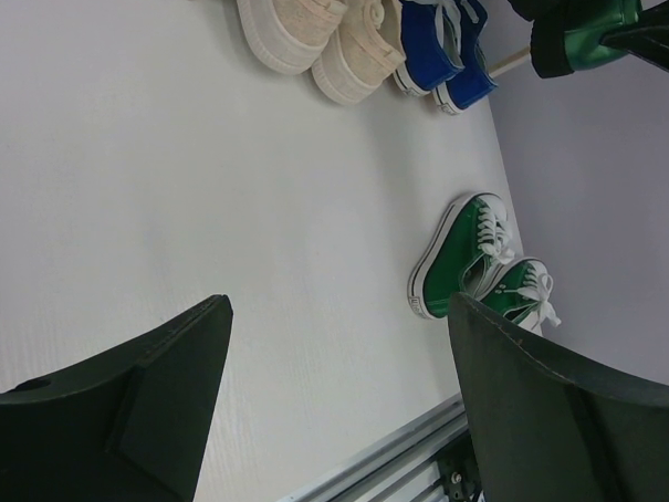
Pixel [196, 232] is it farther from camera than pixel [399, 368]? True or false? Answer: False.
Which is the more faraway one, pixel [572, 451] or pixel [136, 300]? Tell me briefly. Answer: In this photo, of pixel [572, 451] and pixel [136, 300], the more distant one is pixel [136, 300].
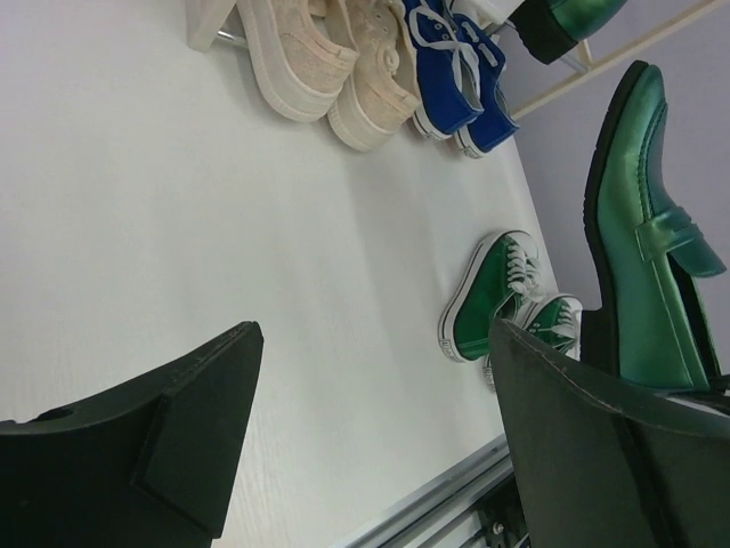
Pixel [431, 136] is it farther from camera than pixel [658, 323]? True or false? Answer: True.
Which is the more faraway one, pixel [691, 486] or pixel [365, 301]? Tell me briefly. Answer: In this photo, of pixel [691, 486] and pixel [365, 301], the more distant one is pixel [365, 301].
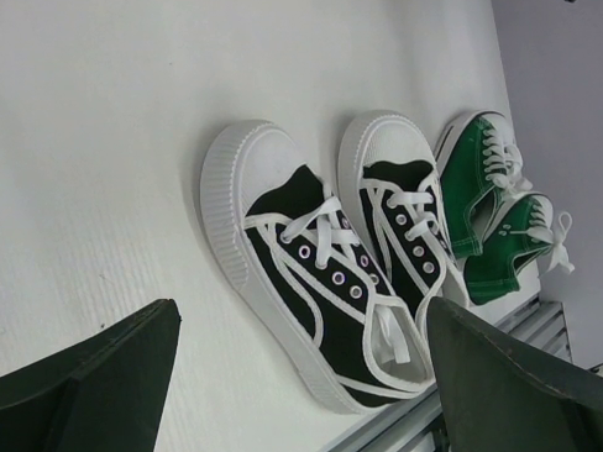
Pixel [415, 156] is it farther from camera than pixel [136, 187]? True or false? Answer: True.
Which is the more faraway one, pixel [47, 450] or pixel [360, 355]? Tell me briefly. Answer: In this photo, of pixel [47, 450] and pixel [360, 355], the more distant one is pixel [360, 355].
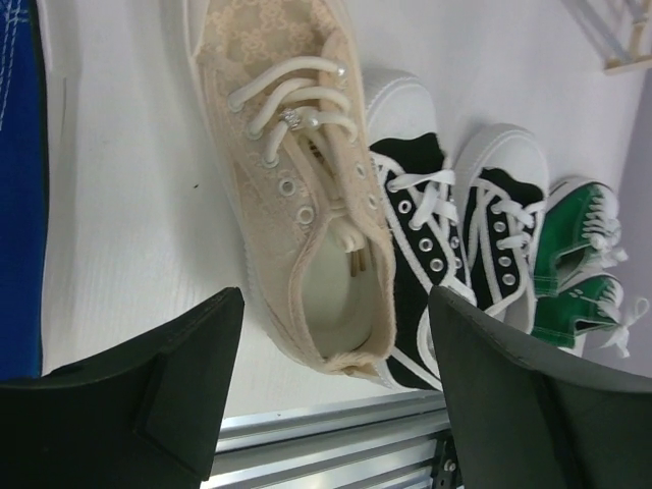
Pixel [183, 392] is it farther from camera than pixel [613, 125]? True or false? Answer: False.
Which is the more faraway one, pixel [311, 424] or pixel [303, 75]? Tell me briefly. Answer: In this photo, of pixel [311, 424] and pixel [303, 75], the more distant one is pixel [311, 424].
